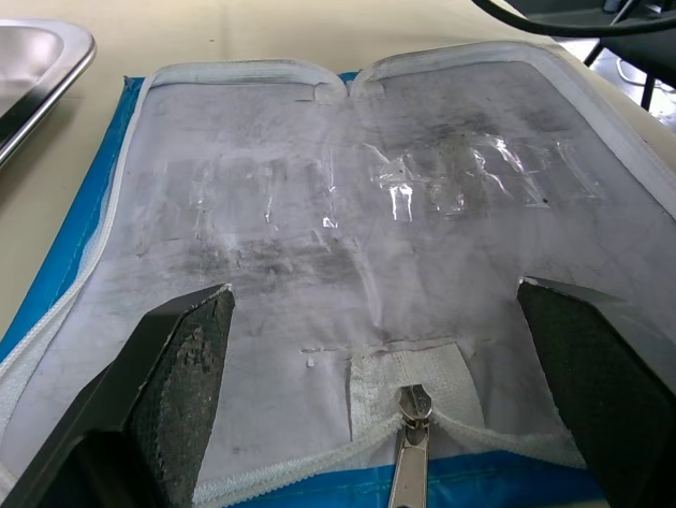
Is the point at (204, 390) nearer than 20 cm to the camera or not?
yes
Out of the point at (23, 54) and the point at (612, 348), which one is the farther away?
The point at (23, 54).
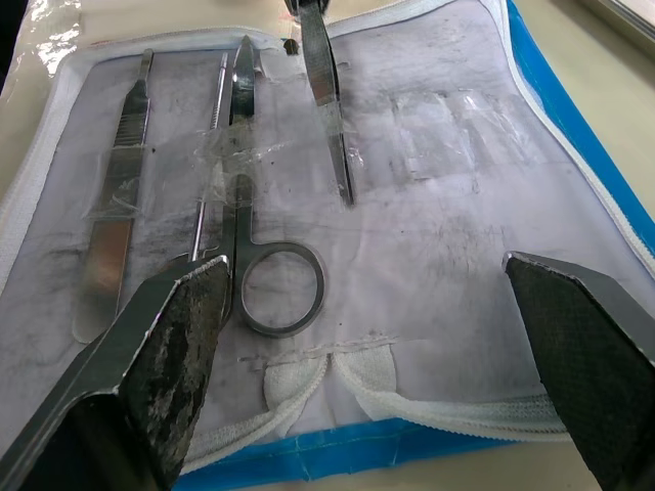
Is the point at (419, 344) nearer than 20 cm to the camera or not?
yes
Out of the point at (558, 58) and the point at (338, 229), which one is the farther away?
The point at (558, 58).
